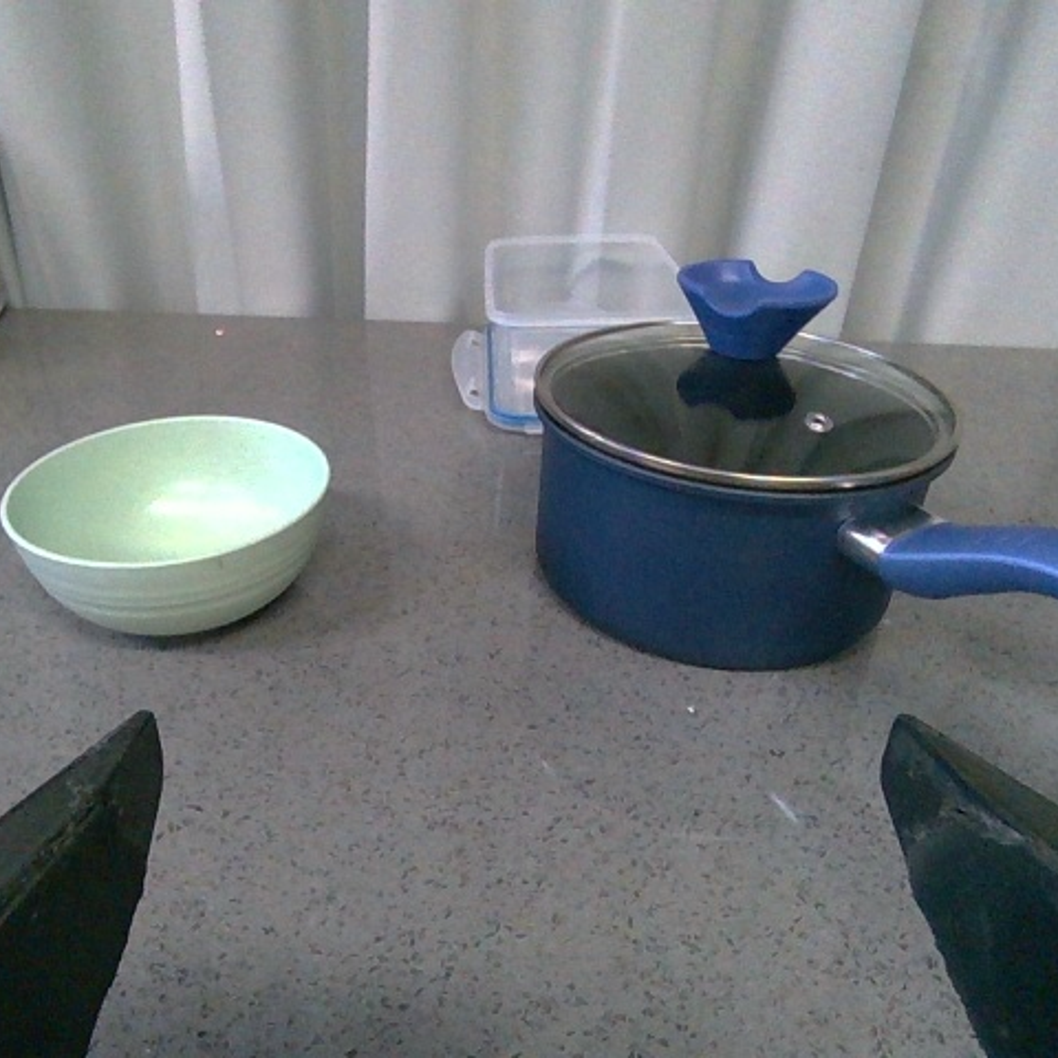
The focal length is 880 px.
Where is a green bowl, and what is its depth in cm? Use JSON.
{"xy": [164, 527], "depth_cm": 41.8}
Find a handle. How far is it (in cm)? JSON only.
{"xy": [748, 314], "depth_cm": 32.3}
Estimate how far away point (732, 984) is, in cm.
23.3
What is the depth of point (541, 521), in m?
0.393
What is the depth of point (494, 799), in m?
0.290
